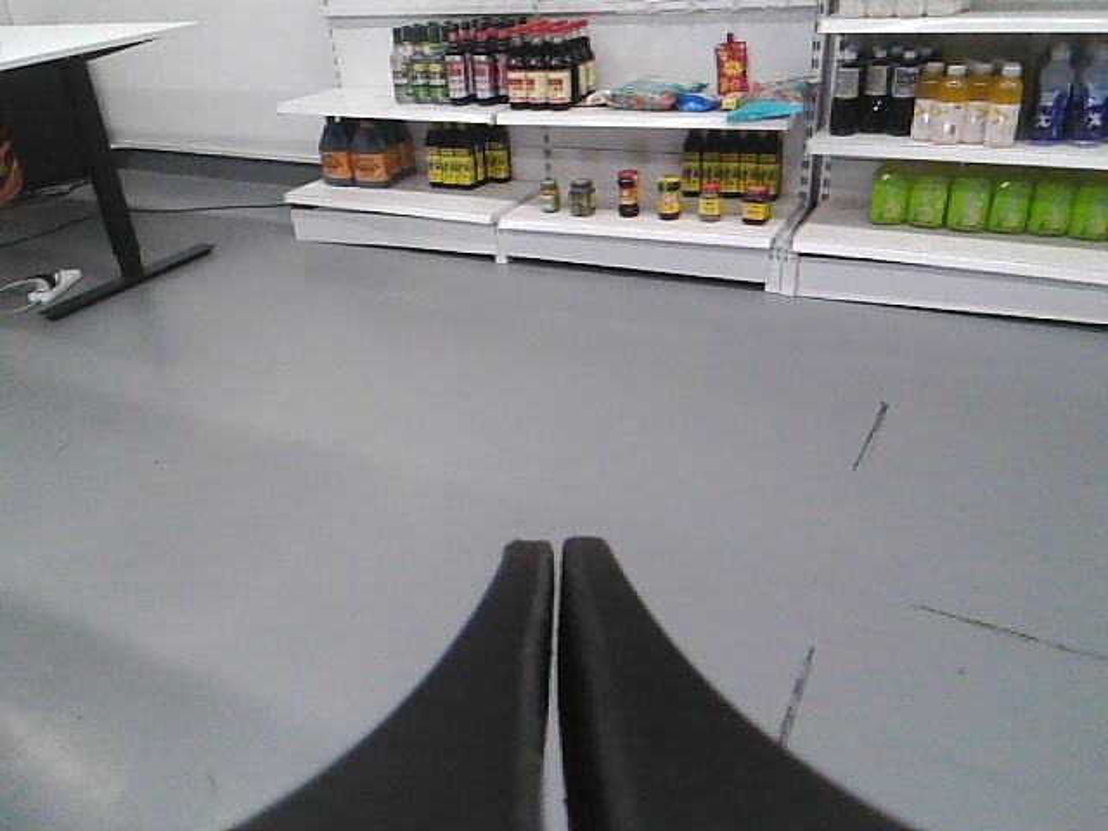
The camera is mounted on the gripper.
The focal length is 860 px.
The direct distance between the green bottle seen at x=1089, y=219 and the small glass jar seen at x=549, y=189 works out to 1.513 m.
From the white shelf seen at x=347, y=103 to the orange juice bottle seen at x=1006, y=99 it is 2.108 m.
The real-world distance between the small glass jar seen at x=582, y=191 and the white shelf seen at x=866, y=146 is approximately 0.840 m.
